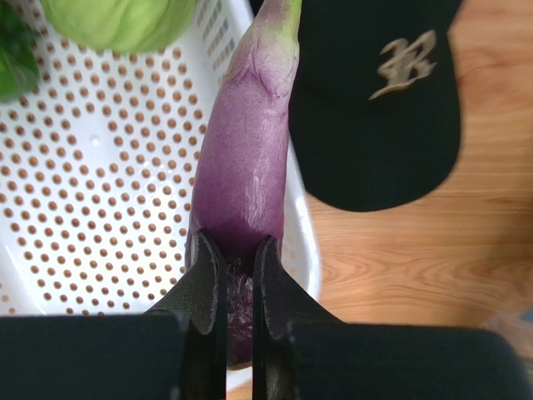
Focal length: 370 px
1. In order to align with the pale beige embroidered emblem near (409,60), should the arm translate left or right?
right
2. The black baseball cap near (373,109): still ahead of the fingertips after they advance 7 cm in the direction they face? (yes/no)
yes
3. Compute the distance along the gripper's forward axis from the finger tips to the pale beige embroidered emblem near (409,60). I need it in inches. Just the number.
5.2
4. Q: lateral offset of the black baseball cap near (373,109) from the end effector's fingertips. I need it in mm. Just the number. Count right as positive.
90
